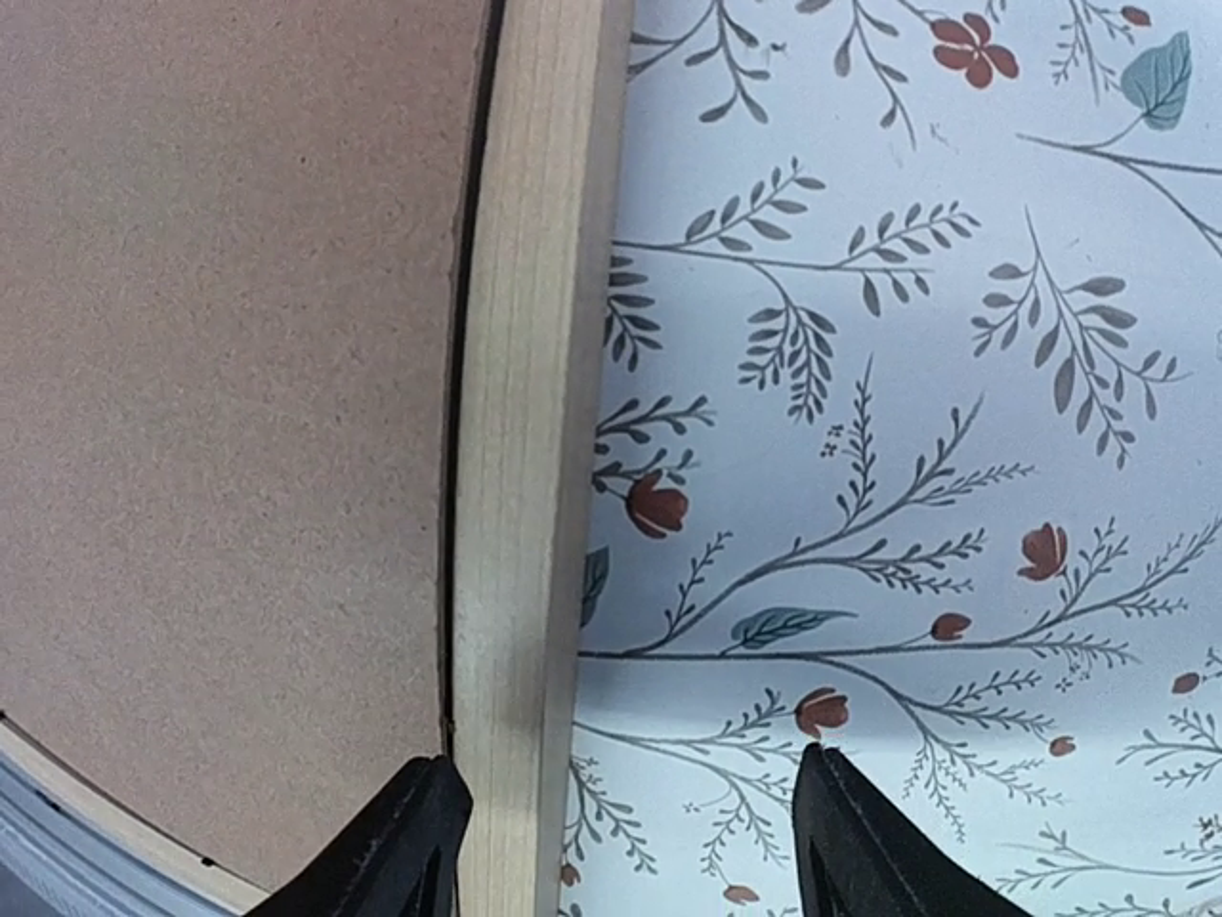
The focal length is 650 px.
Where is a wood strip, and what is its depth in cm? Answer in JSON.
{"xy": [545, 214], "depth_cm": 9.9}
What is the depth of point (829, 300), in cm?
11.5
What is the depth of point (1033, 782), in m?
0.12
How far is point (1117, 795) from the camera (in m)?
0.11
